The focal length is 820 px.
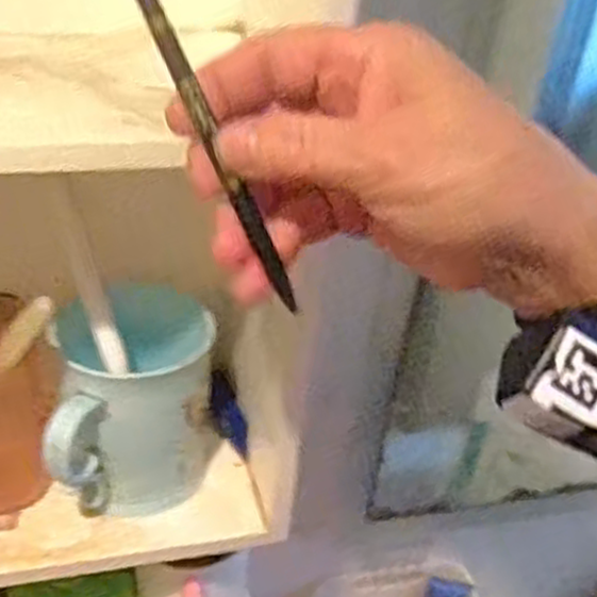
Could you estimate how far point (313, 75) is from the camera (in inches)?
10.48

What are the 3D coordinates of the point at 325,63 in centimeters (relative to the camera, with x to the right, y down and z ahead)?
(0.8, -7.4, 26.3)

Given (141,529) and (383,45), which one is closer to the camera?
(383,45)

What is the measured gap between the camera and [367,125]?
247 mm

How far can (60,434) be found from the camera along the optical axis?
1.324 feet

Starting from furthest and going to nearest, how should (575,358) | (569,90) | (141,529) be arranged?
1. (569,90)
2. (141,529)
3. (575,358)

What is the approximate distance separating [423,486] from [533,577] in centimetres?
35.8

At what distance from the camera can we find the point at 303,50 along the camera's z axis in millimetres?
264

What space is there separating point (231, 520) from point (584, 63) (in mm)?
1333

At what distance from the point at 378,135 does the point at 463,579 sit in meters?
0.637

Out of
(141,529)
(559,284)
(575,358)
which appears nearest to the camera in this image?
(575,358)

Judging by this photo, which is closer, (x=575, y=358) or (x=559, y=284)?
(x=575, y=358)

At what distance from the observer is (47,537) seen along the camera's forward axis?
1.476ft

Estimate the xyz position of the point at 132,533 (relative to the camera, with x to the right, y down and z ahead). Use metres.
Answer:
(-0.093, 0.132, 0.460)

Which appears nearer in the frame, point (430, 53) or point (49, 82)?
point (430, 53)

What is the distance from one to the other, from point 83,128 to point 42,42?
0.100 metres

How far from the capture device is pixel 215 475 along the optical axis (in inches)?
19.84

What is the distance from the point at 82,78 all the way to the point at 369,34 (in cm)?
15.2

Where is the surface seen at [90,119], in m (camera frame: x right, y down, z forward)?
(-0.082, -0.070, 0.326)

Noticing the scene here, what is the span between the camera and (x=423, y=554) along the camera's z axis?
0.781m

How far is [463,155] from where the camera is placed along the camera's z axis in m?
0.243

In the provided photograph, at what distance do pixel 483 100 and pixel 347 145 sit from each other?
0.043 m

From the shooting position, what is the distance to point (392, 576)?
793 millimetres
